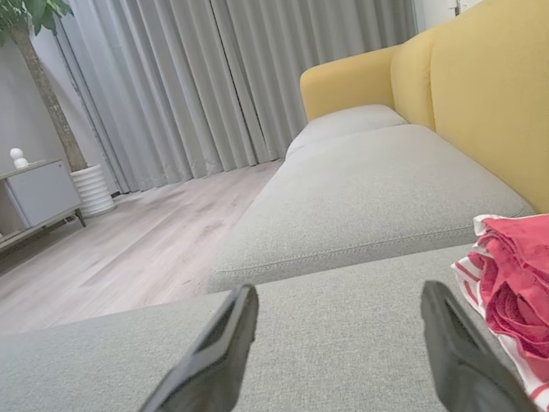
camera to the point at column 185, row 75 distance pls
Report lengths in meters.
About 3.735 m.
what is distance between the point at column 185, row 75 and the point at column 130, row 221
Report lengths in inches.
59.1 in or so.
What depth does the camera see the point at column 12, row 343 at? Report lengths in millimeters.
Looks like 509 mm.
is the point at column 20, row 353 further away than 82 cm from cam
No
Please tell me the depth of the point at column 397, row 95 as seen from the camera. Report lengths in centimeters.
Somewhere near 233.3 cm.
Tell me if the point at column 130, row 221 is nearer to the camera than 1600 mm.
No
